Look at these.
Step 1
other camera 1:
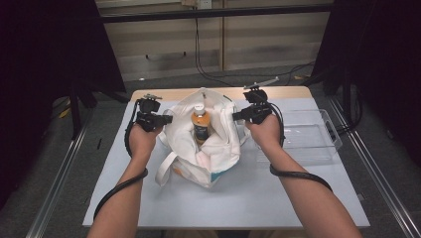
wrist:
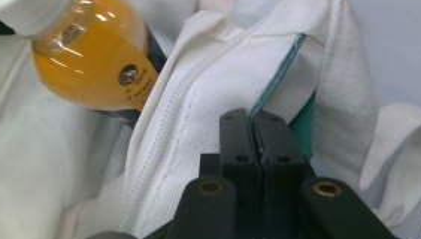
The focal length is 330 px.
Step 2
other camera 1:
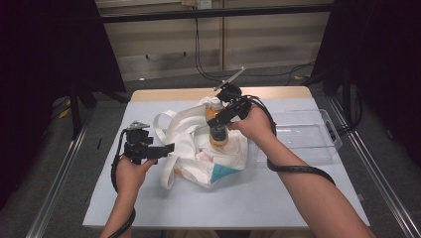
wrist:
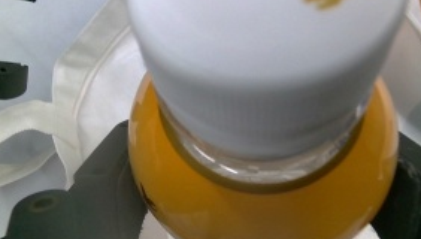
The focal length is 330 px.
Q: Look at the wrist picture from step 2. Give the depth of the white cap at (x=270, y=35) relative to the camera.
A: about 4.1 centimeters
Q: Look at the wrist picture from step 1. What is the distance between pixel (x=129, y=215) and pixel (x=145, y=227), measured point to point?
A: about 0.8 centimeters
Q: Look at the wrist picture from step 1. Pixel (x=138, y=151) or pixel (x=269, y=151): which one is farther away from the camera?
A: pixel (x=138, y=151)
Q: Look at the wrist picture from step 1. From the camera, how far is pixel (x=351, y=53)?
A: about 11.3 centimeters
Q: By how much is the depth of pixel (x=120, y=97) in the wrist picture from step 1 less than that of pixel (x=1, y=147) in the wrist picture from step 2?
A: 14.2 centimeters
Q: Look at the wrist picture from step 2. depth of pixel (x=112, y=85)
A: about 25.3 centimeters
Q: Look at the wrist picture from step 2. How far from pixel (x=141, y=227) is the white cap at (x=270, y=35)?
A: about 6.4 centimeters
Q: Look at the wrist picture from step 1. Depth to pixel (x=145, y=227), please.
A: about 11.1 centimeters
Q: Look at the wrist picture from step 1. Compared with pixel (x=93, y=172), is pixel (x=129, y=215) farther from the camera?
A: no
